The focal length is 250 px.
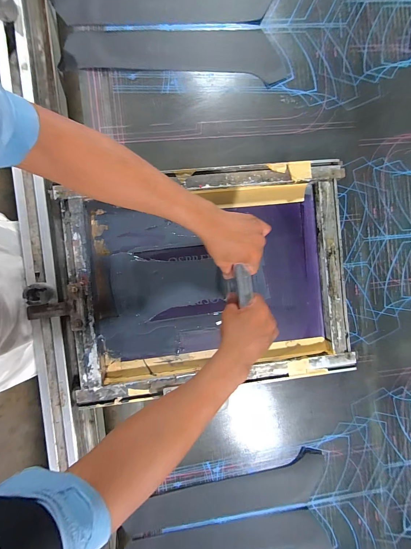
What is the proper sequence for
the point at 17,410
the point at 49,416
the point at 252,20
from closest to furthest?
the point at 49,416 → the point at 252,20 → the point at 17,410

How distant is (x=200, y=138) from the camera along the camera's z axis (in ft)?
1.686

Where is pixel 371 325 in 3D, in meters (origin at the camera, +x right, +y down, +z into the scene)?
(0.357, 0.109, 0.543)

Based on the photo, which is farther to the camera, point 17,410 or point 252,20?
point 17,410

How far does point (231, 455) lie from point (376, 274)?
484 millimetres

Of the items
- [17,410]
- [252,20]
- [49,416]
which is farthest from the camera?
[17,410]

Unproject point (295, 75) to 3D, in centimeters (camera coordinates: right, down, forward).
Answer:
(18.6, -40.9, 52.6)

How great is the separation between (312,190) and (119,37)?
48.0cm

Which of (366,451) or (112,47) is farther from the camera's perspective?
(366,451)

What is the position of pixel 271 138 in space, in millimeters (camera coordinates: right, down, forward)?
(136, -280, 525)

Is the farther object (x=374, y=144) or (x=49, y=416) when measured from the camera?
(x=374, y=144)

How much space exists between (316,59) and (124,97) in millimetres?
404

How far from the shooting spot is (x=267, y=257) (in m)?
0.527

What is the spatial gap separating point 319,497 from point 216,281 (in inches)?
19.93

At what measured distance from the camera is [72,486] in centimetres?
24.2

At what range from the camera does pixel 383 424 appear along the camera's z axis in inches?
21.34

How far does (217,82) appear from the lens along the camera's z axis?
511 millimetres

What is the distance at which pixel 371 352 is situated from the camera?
54.3 centimetres

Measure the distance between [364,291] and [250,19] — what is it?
60.3 cm

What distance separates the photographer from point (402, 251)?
1.792 ft

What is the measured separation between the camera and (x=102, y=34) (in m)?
0.493

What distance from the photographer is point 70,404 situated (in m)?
0.466

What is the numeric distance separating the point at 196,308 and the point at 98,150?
0.320 m
